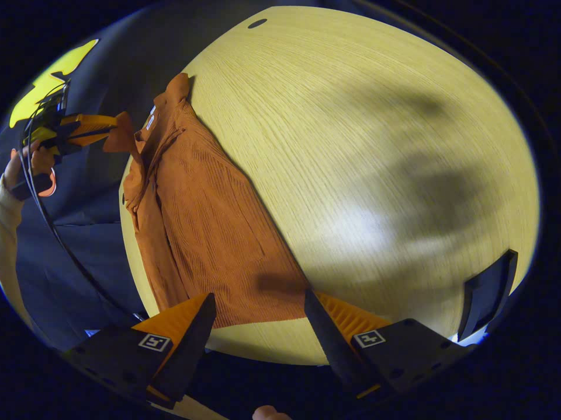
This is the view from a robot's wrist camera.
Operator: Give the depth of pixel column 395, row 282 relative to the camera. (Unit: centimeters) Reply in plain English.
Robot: Along the camera's viewing axis, pixel column 395, row 282 is 10.6 centimeters out.
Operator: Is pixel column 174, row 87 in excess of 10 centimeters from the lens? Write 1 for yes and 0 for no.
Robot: 1
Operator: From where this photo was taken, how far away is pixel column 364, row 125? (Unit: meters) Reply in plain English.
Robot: The z-distance from the camera to pixel column 364, row 125 is 0.119 meters.
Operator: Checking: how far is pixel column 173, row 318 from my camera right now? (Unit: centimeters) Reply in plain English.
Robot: The camera sees pixel column 173, row 318 at a depth of 8.2 centimeters.
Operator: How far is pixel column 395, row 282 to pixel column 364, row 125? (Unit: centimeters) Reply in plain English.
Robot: The distance from pixel column 395, row 282 to pixel column 364, row 125 is 13.1 centimeters.
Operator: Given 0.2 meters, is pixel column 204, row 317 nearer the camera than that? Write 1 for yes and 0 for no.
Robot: 1
